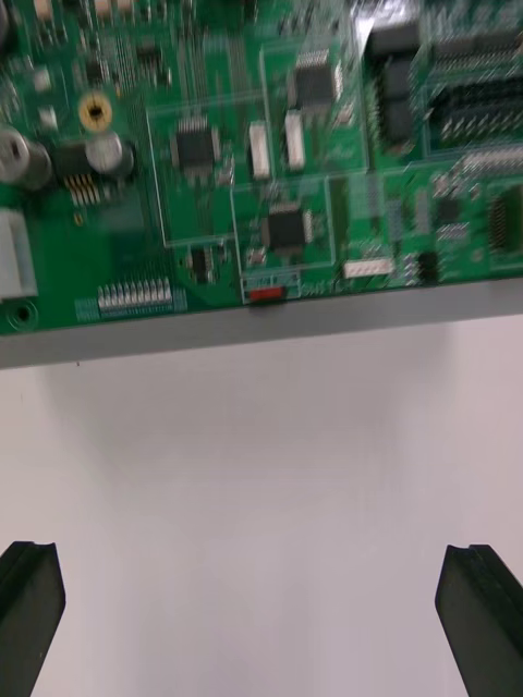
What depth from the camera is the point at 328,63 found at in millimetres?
112

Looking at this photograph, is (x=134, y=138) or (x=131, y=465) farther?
(x=131, y=465)

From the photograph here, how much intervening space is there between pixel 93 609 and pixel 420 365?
0.270 m

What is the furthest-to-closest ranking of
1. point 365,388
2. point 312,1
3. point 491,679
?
point 365,388 → point 312,1 → point 491,679

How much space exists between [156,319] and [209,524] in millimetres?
195

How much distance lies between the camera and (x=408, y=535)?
265mm

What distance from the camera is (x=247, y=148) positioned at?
0.384 ft

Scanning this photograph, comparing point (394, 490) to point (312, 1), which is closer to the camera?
point (312, 1)

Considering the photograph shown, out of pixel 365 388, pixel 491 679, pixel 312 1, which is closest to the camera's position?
pixel 491 679

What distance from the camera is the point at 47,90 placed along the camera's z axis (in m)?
0.118

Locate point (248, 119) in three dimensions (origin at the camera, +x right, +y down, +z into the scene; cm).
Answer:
(-0.2, -6.3, 11.6)

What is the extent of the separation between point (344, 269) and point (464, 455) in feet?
0.629

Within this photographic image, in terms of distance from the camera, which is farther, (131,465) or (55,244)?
(131,465)

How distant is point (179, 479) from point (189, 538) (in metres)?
0.041

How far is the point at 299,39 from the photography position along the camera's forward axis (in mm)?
112

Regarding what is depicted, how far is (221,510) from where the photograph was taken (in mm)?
275

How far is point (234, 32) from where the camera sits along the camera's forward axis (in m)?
0.113

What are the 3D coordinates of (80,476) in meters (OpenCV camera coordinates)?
(-0.116, 0.084, 0.281)

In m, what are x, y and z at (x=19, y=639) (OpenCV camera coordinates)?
(-0.044, 0.054, 0.079)

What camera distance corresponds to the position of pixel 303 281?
12.1cm

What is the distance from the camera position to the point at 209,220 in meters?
0.121

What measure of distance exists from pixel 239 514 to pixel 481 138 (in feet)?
0.787

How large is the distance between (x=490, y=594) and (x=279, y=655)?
258mm
